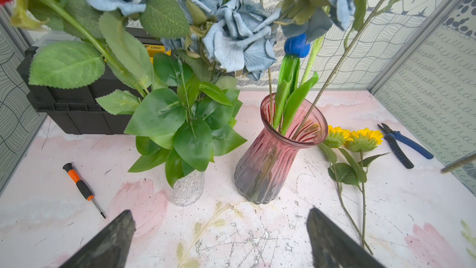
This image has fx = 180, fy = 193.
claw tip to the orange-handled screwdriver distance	37.9 cm
